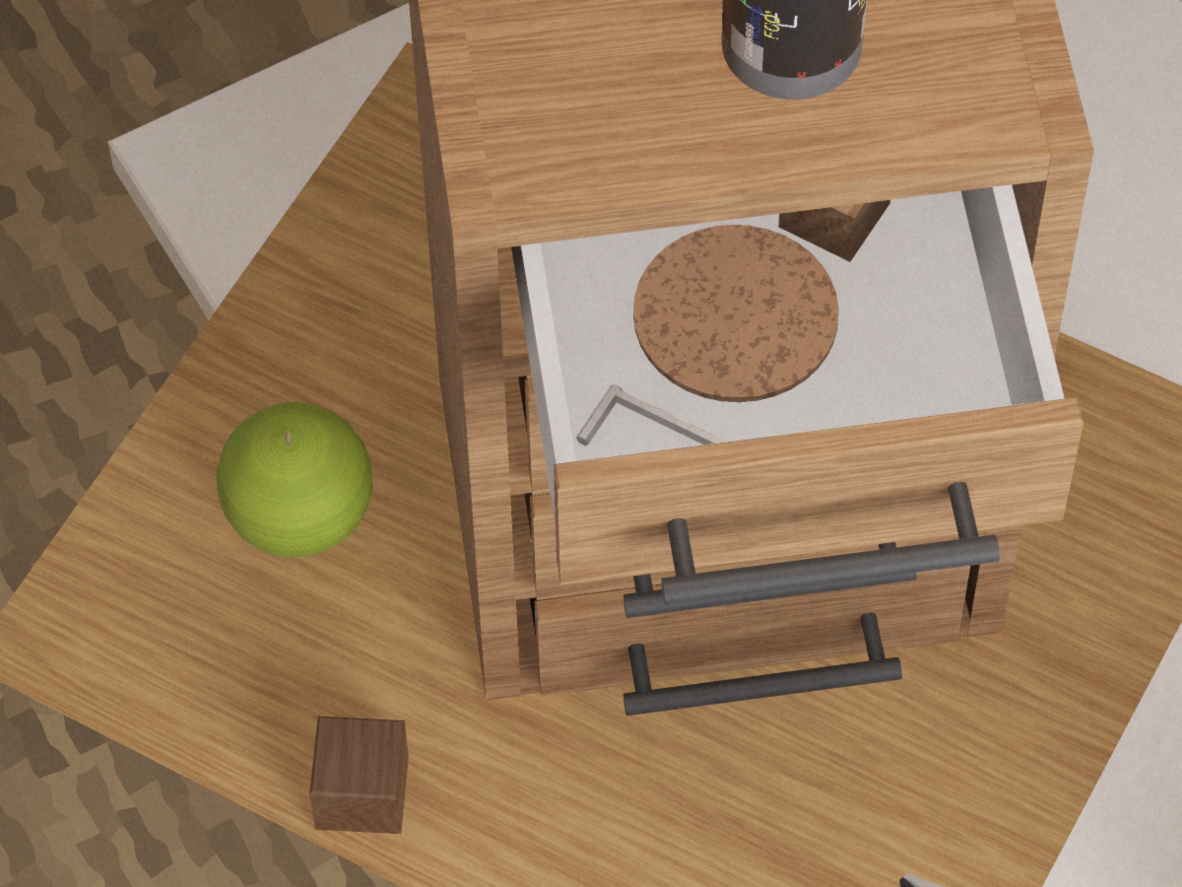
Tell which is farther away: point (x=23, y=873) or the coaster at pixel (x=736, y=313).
Point (x=23, y=873).
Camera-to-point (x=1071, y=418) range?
About 4.7 feet.
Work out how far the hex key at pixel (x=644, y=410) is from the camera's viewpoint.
About 5.0 feet.
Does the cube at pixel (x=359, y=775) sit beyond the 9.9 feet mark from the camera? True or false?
False.
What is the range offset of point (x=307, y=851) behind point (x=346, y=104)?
About 1.7 feet.
